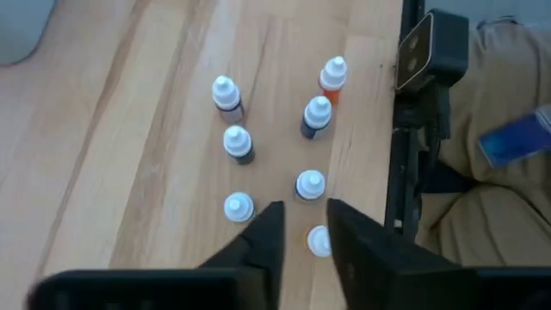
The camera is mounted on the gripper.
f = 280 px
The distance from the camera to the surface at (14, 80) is 0.219 m.
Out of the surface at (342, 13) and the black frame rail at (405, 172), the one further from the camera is the surface at (342, 13).
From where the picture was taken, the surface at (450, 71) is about 0.174 m away.
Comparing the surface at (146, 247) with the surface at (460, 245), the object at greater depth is the surface at (460, 245).
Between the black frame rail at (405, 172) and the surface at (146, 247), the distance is 0.193 m.
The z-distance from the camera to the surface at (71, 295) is 0.037 m.
